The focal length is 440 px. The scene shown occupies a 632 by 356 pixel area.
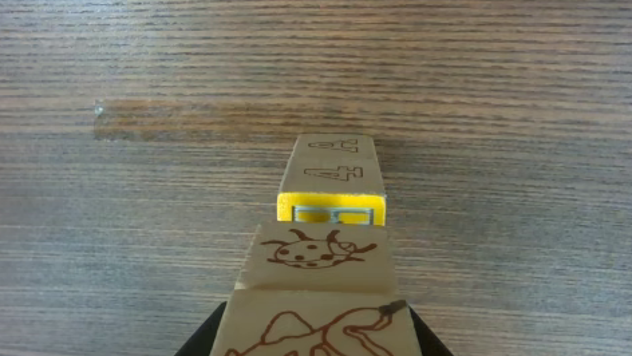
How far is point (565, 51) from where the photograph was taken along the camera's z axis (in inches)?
6.16

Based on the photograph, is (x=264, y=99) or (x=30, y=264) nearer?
(x=264, y=99)

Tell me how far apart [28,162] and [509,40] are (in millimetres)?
203

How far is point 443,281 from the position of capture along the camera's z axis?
7.74 inches

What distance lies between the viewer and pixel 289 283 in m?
0.081

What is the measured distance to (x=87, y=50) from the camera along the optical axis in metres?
0.168

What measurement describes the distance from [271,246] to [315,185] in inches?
1.25

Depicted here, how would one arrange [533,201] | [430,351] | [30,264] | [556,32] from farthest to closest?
[30,264] → [533,201] → [556,32] → [430,351]

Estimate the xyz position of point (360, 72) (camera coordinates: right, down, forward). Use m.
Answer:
(0.017, -0.040, 0.164)

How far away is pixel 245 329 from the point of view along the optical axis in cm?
7.0

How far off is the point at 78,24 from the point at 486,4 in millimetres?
153

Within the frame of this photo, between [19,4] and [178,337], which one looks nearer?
[19,4]

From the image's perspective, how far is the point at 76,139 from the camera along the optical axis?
182mm

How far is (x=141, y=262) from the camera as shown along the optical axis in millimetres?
204

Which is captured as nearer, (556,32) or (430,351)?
(430,351)

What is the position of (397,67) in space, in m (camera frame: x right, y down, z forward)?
(0.031, -0.042, 0.163)

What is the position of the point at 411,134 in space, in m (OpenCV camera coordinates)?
(0.038, -0.017, 0.172)

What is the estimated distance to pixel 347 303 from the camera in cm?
7.5

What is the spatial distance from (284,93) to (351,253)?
0.311 ft

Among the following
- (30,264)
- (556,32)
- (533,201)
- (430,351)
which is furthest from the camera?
(30,264)

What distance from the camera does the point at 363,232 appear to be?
98mm

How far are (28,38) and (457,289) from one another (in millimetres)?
208

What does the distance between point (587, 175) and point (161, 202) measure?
7.02 inches
